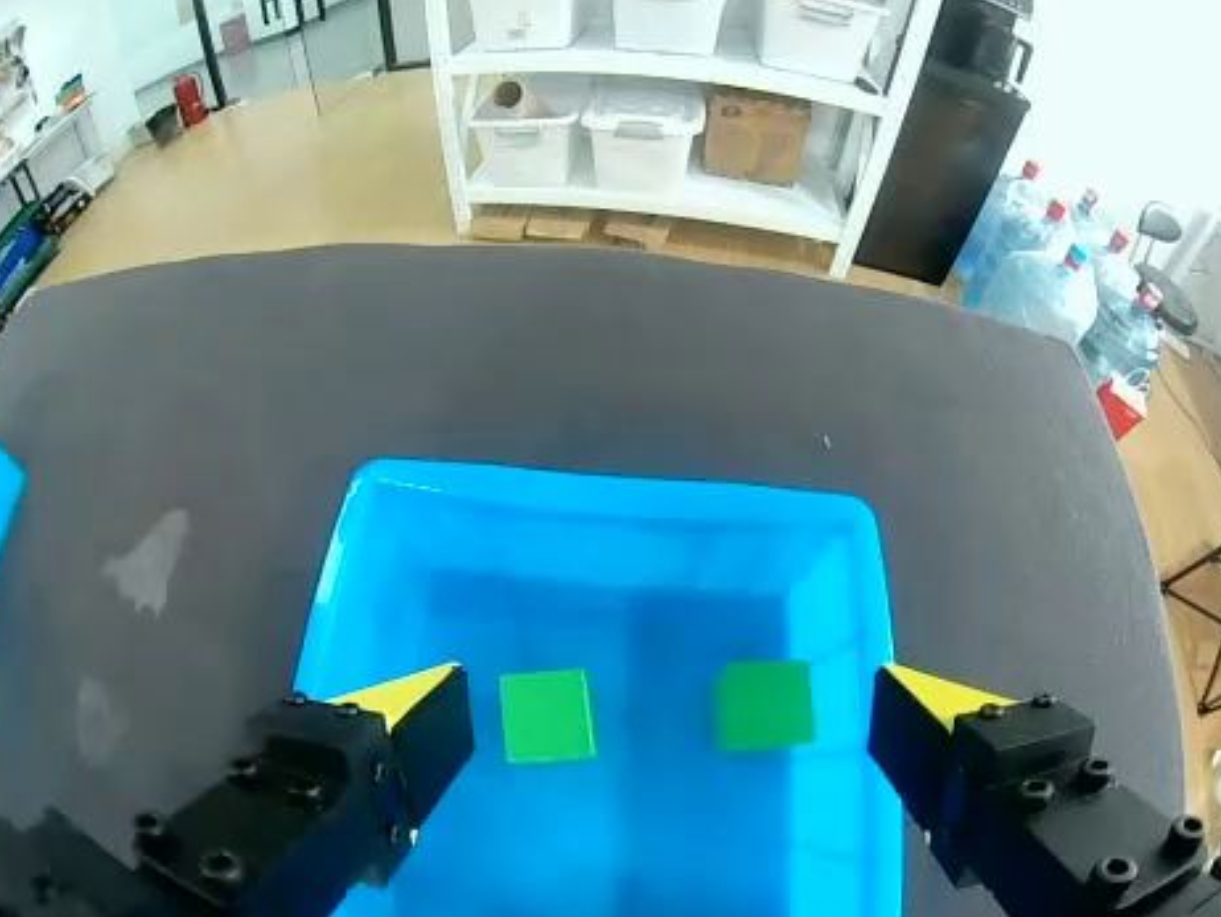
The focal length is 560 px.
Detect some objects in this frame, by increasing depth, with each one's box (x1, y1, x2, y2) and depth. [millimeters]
- green cube: [500, 669, 595, 764]; 161 mm
- green cube: [714, 661, 817, 751]; 172 mm
- white shelf: [449, 18, 885, 116]; 986 mm
- plastic water bottle: [980, 246, 1097, 344]; 1054 mm
- white storage bin: [581, 79, 706, 190]; 1156 mm
- plastic water bottle: [954, 161, 1047, 283]; 1187 mm
- white storage bin: [470, 106, 581, 188]; 1198 mm
- cardboard box: [703, 87, 811, 188]; 1252 mm
- white shelf: [468, 140, 843, 243]; 1365 mm

